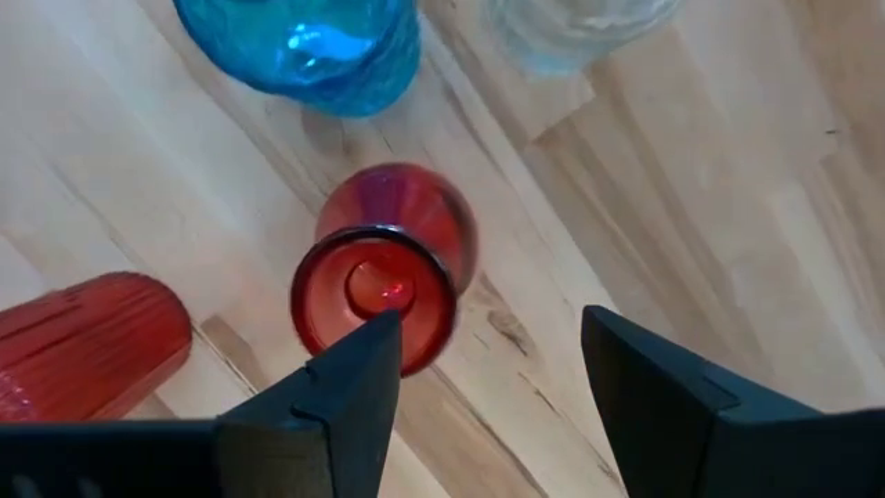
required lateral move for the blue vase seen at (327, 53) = Left
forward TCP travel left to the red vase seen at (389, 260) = 0.5 inches
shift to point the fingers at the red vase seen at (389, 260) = Left 1.1 inches; up 0.5 inches
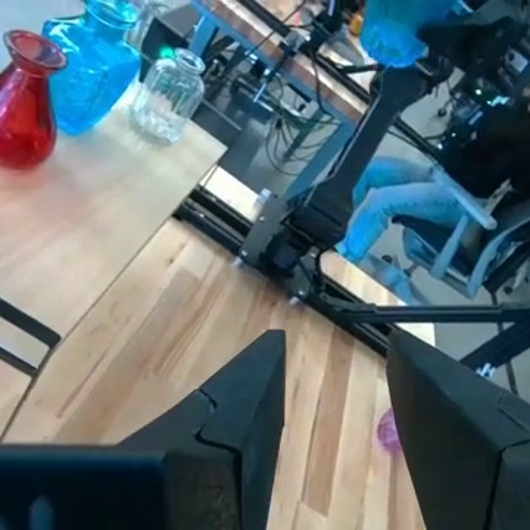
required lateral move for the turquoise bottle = Left
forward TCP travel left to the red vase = 11.7 inches
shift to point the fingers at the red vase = Left 9.6 inches; up 1.6 inches
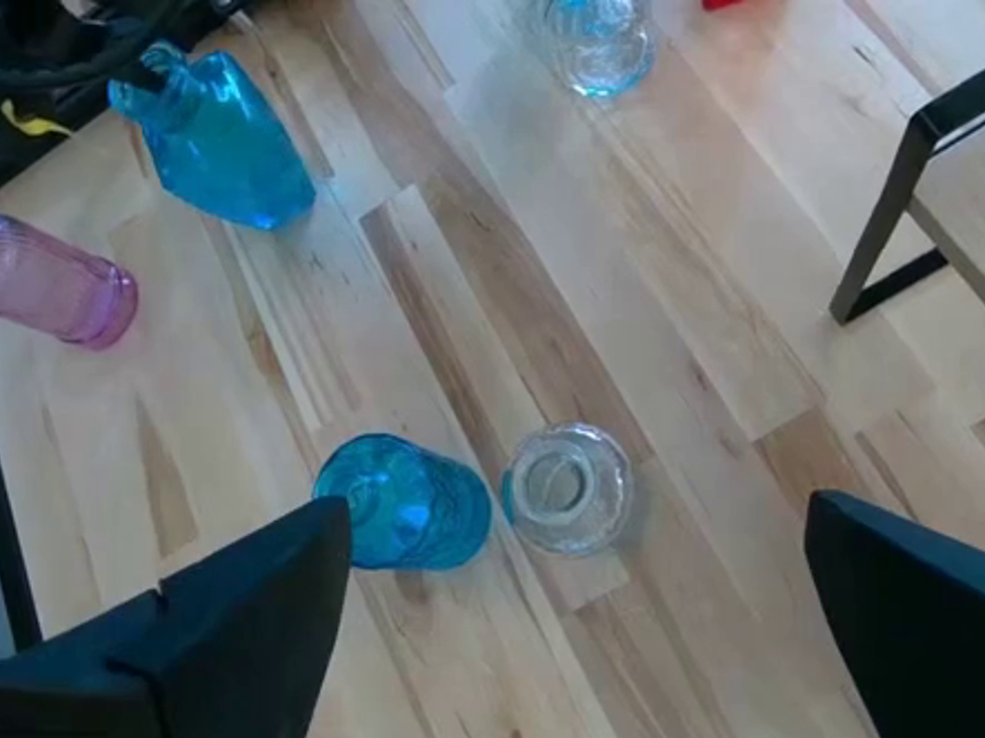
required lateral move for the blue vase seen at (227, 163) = Left
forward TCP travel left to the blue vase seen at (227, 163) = 12.9 inches
